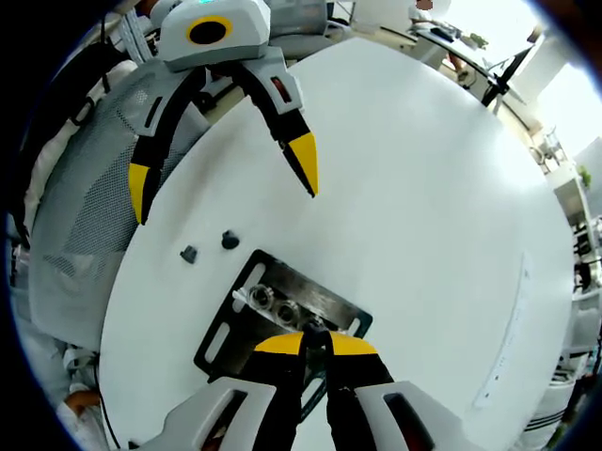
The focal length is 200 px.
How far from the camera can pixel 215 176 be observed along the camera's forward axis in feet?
0.726

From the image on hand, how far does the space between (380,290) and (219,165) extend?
24.3 centimetres

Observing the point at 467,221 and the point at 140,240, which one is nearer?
the point at 140,240

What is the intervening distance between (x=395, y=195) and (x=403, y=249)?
6.6 centimetres

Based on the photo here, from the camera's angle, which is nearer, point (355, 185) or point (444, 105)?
point (355, 185)

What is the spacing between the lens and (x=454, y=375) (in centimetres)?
17.1

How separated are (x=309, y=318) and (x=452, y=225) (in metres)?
0.221

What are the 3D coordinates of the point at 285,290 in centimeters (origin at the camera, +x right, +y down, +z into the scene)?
(-1.9, 4.1, 15.1)

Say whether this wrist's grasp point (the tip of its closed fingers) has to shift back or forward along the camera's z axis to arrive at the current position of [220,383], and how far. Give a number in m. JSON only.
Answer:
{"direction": "back", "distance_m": 0.078}

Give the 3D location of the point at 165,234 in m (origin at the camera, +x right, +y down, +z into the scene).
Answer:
(-0.181, -0.004, 0.201)

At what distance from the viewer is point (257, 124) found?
0.242 meters

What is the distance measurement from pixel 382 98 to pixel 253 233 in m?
0.312

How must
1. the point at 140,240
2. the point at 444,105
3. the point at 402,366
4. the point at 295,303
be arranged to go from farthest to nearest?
the point at 444,105 > the point at 140,240 > the point at 402,366 > the point at 295,303

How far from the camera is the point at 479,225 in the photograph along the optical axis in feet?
0.733

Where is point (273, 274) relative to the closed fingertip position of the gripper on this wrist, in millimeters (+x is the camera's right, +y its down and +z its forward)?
(-33, -32, 28)

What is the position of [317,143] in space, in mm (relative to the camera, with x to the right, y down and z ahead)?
(9, -122, 237)

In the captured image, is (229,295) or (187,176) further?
(187,176)

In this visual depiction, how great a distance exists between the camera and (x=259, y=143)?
9.22 inches

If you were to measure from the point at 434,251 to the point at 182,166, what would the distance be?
0.349 m

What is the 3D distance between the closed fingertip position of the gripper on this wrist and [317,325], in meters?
0.007

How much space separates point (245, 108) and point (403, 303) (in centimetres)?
34.5

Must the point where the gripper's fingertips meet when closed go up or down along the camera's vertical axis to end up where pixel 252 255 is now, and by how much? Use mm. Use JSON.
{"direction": "up", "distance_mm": 44}

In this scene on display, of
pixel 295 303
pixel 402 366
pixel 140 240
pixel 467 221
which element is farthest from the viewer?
pixel 467 221

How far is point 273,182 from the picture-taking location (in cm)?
22.1

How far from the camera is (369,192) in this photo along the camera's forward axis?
224mm

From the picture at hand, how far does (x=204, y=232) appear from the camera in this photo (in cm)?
20.5

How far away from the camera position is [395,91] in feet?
0.926
